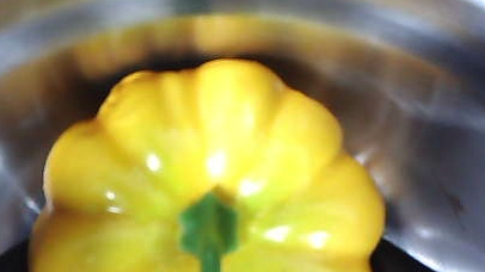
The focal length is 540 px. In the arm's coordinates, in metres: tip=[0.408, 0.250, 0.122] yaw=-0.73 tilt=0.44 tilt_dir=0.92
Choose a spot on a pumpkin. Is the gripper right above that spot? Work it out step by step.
Pumpkin: at (207, 234)
Spot straight below the gripper: (206, 256)
Offset right in the image ~ 0.001 m
Offset up in the image ~ 0.008 m
Image right, in the arm's axes = (cos(yaw), sin(yaw)) = (cos(-0.73), sin(-0.73)) = (0.745, -0.667)
Image up, in the arm's axes = (-sin(yaw), cos(yaw)) = (0.667, 0.745)
Move = offset right * image right + offset up * image up = 0.001 * (0.745, -0.667) + 0.008 * (0.667, 0.745) = (0.006, 0.005) m
Target = tip + move = (0.408, 0.250) + (0.006, 0.005) = (0.414, 0.255) m
Distance to move = sqrt(0.006**2 + 0.005**2) = 0.008 m
Lined up (within 0.02 m)? 0.008 < 0.02, so yes
